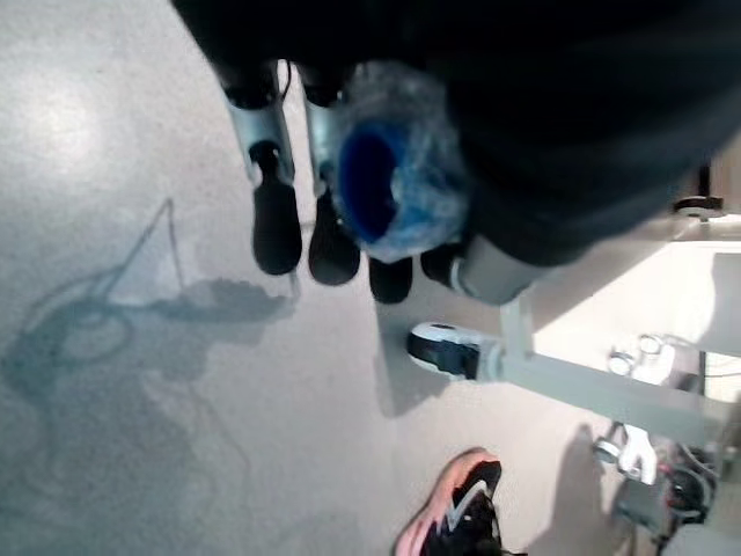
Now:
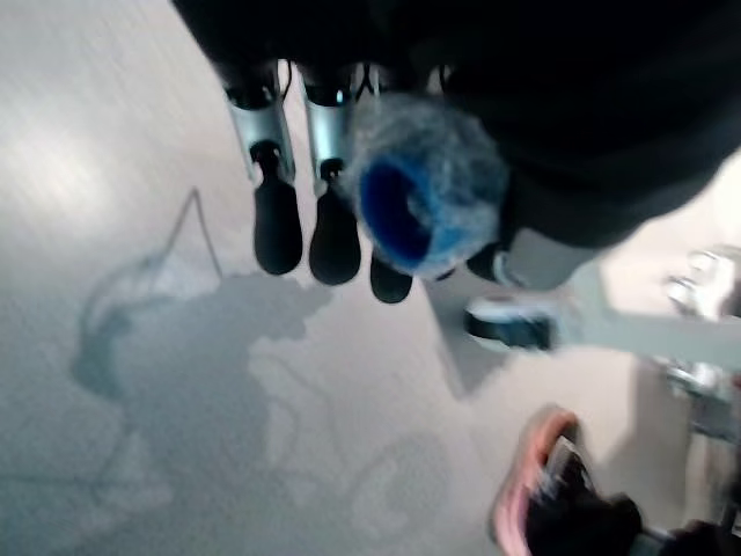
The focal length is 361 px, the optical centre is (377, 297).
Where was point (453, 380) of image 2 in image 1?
[386, 398]
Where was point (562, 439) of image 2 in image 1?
[481, 483]
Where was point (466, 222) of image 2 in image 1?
moved
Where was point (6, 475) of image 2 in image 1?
out of view
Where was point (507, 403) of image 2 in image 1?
[435, 435]
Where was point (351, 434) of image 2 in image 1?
[272, 426]
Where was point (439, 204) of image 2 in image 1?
moved
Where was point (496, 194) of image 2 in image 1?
on the gripper
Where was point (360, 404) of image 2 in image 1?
[289, 398]
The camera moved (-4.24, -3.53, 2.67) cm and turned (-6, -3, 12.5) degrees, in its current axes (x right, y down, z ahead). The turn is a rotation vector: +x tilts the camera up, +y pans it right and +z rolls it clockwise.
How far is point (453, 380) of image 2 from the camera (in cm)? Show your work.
Same point in image 1: (386, 398)
Lens distortion: small
With the camera's turn undone = (386, 398) rotated by (6, 3, -12.5) degrees = (422, 353)
Parallax in x = 422 − 453 = -31 px
Pixels from centre = 422 − 377 = 45 px
Depth = (focal length × move right − pixels from centre × move ahead) / parallax = (361 × (-4.24) − 45 × 2.67) / (-31) = (-1530.64 − 120.15) / (-31) = -1650.79 / (-31) = 53.3 cm
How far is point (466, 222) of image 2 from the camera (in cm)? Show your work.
Same point in image 1: it moved, so can't triangulate
Depth by eye ≈ 8.1 cm
